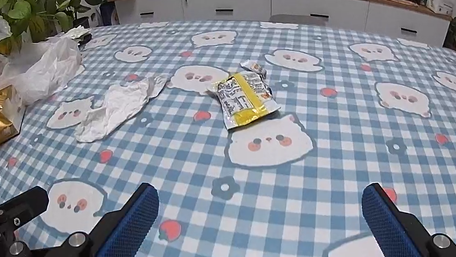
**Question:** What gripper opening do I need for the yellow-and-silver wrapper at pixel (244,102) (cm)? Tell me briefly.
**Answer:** Close to 7.5 cm.

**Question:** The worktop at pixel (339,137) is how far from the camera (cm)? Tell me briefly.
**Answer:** About 30.8 cm from the camera.

